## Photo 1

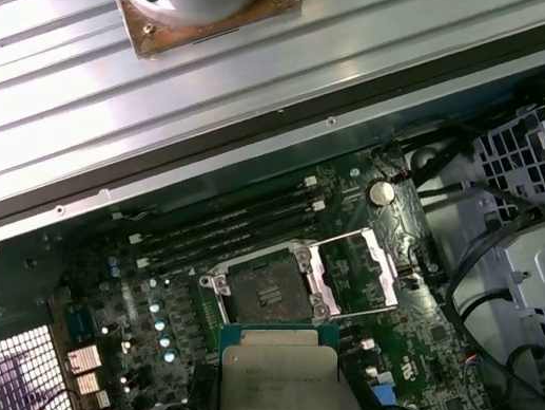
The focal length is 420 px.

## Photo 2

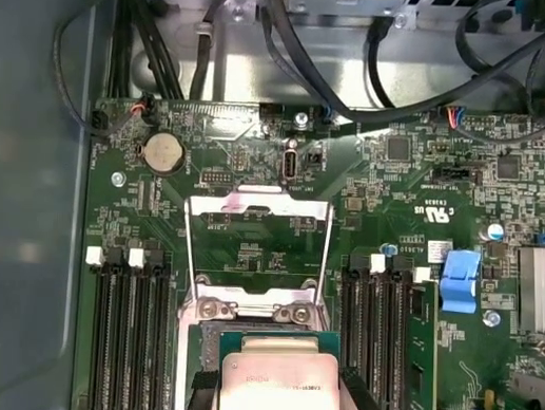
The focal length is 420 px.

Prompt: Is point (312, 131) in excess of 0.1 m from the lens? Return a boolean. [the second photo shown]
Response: true

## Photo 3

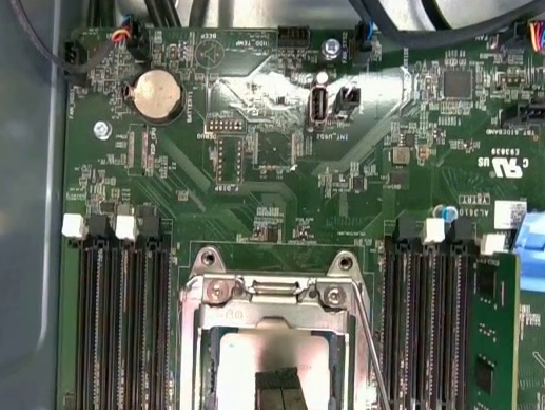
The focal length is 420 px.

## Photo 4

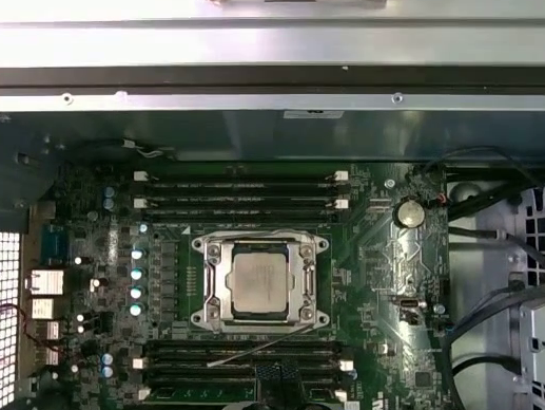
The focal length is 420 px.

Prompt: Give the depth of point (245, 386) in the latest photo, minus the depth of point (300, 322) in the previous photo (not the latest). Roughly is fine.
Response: 0.14 m

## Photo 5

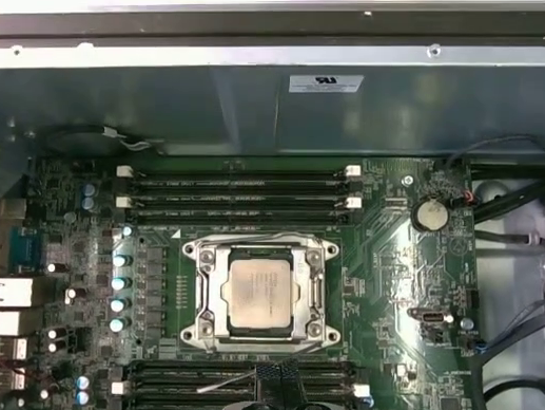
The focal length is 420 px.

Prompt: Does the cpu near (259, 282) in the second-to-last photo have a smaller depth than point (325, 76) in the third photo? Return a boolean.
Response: false

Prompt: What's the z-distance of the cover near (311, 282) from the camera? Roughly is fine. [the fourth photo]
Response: 0.31 m

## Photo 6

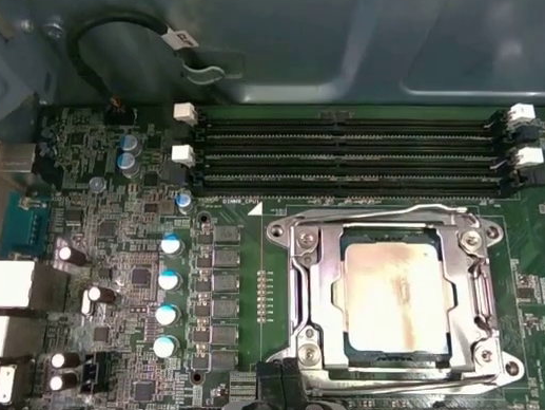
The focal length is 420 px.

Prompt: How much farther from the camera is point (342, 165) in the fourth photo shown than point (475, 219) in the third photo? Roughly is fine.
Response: 0.15 m

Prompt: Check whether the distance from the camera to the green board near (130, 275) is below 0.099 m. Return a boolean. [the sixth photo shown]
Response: false

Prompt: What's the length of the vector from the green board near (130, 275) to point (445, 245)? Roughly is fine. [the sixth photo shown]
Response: 0.13 m

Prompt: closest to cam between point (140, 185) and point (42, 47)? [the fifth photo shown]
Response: point (42, 47)

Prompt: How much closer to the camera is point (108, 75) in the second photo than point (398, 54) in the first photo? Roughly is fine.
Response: 0.15 m

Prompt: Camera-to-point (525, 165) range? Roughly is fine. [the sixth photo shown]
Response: 0.18 m

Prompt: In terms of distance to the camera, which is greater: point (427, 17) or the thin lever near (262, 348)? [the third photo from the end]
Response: point (427, 17)

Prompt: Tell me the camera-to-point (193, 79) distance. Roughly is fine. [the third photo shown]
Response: 0.17 m

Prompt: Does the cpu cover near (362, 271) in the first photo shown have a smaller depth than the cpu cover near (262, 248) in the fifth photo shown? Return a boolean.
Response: false

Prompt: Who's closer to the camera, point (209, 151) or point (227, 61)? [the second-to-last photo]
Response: point (227, 61)

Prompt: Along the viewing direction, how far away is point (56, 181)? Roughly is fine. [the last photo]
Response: 0.18 m

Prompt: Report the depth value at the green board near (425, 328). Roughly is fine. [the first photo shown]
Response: 0.34 m

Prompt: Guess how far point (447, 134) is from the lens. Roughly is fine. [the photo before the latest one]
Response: 0.24 m

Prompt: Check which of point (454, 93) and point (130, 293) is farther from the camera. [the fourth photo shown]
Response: point (130, 293)

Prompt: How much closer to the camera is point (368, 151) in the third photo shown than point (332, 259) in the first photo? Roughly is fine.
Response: 0.17 m

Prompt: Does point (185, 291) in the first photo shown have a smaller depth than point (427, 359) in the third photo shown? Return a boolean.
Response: false

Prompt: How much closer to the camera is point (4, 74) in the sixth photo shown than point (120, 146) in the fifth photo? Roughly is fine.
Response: 0.13 m

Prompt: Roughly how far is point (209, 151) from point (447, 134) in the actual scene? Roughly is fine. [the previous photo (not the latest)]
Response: 0.15 m

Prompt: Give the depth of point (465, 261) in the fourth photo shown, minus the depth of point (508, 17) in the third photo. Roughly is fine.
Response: 0.17 m

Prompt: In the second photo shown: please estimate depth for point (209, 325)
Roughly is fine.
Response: 0.21 m

